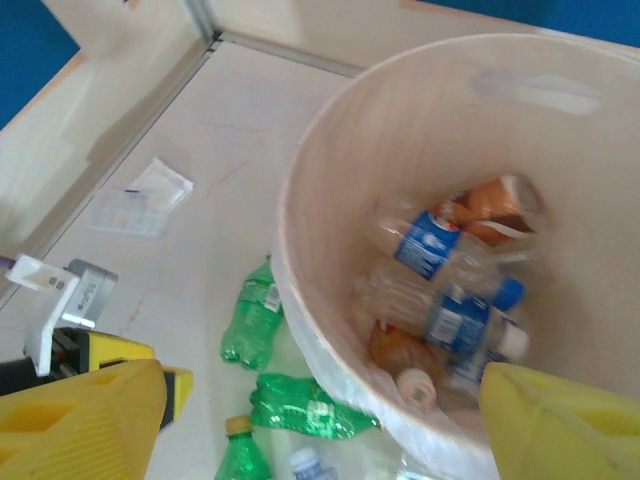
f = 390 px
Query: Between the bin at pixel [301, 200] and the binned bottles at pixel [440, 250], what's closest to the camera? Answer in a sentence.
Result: Comparing the bin at pixel [301, 200] with the binned bottles at pixel [440, 250], the nearer to the camera is the bin.
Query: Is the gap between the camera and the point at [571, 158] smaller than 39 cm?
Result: yes
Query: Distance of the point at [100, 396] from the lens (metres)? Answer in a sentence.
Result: The distance from the camera to the point at [100, 396] is 0.071 m.
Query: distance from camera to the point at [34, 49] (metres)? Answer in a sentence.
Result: In this image, the depth of the point at [34, 49] is roughly 0.549 m.
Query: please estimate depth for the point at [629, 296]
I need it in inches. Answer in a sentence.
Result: In this image, the depth of the point at [629, 296] is roughly 10.9 in.
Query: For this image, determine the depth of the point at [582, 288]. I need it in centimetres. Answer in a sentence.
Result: In this image, the depth of the point at [582, 288] is roughly 32.8 cm.
